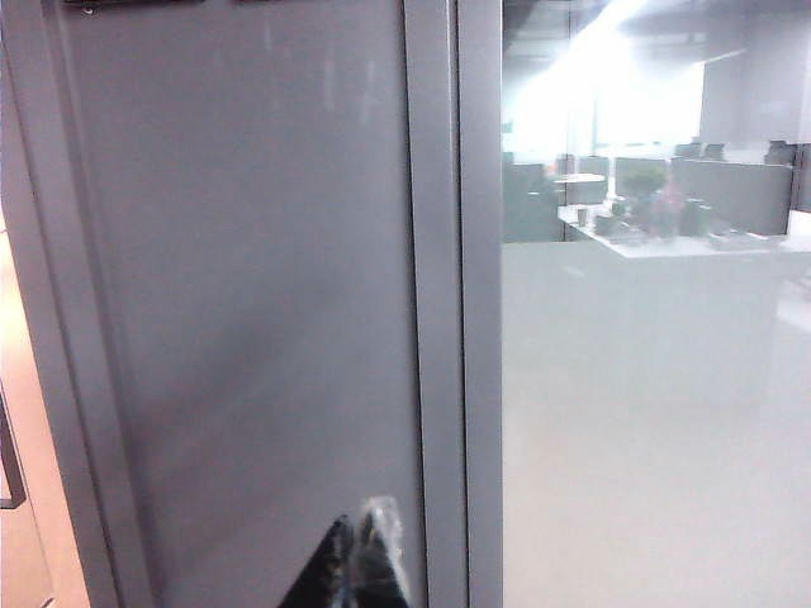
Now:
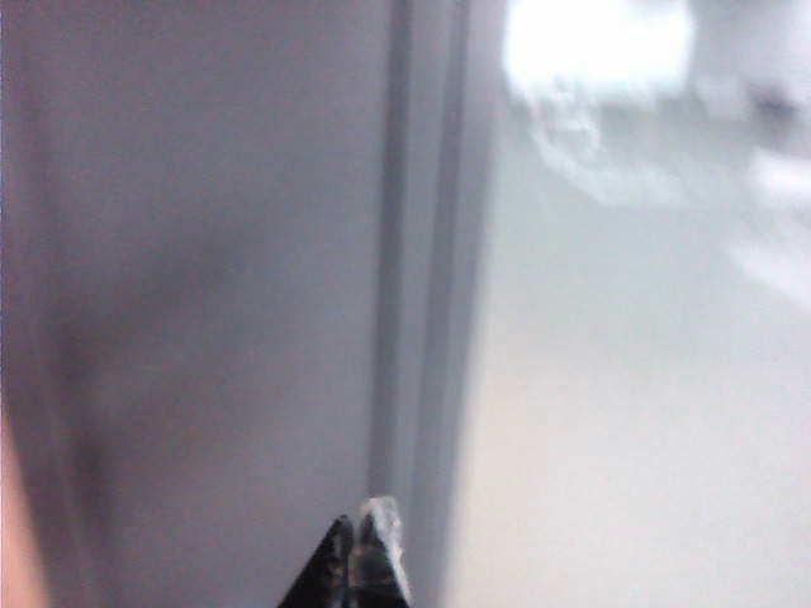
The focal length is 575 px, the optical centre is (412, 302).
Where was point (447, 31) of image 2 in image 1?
[452, 187]
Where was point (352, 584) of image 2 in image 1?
on the gripper
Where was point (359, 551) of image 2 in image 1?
on the gripper
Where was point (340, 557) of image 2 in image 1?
on the gripper
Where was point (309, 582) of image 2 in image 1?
on the gripper
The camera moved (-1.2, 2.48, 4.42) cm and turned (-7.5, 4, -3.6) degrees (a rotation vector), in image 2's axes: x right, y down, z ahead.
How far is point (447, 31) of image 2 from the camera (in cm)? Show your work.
Match in image 1: (452, 187)
Lens distortion: small
Corrected for the turn = (452, 187) rotated by (7.5, -4, 3.6) degrees = (422, 108)
Disparity in y = 108 - 31 = 77 px
Pixels from centre = 108 - 302 = -194 px
Depth = (focal length × move down - pixels from centre × move ahead) / disparity = (575 × 2.48 - (-194) × 4.42) / 77 = (1426 - (-857.48)) / 77 = 2283.48 / 77 = 29.7 cm
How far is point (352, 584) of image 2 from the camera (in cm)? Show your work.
Match in image 1: it moves with the camera, so can't triangulate
Depth by eye ≈ 7.8 cm
